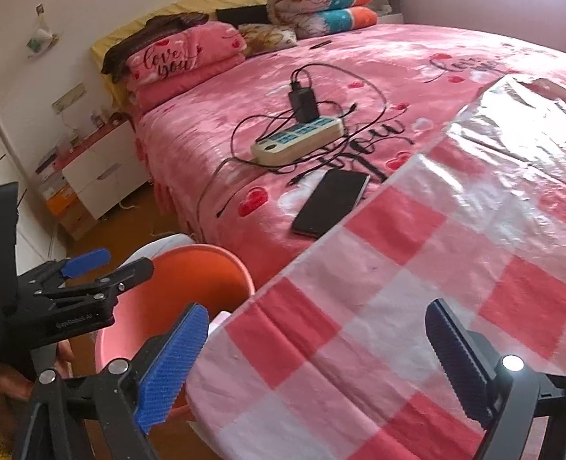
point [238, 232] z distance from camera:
0.42 metres.
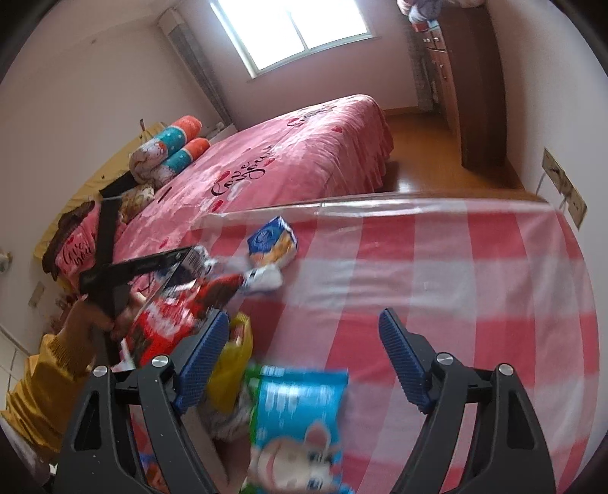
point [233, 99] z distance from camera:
2.35 metres.
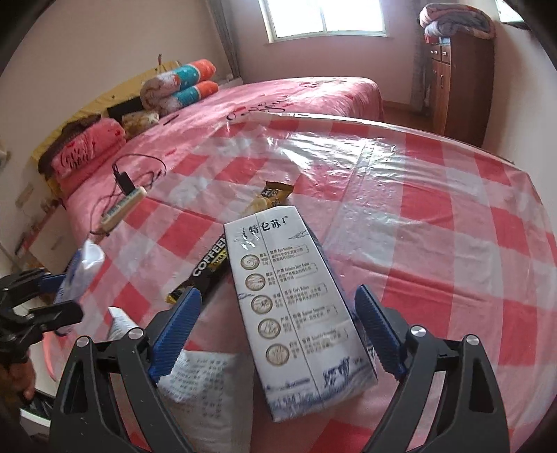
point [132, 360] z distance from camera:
0.05 metres.
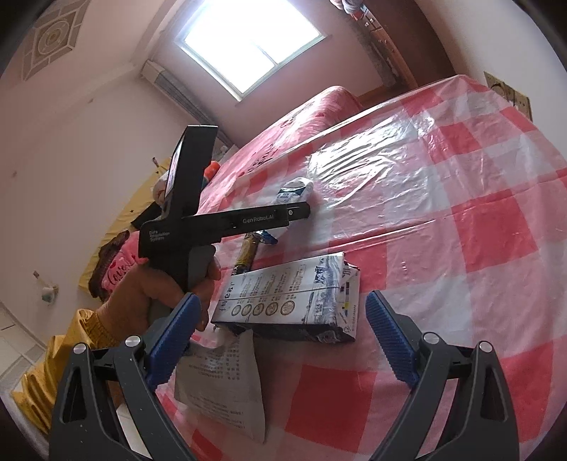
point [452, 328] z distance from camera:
0.09 metres.
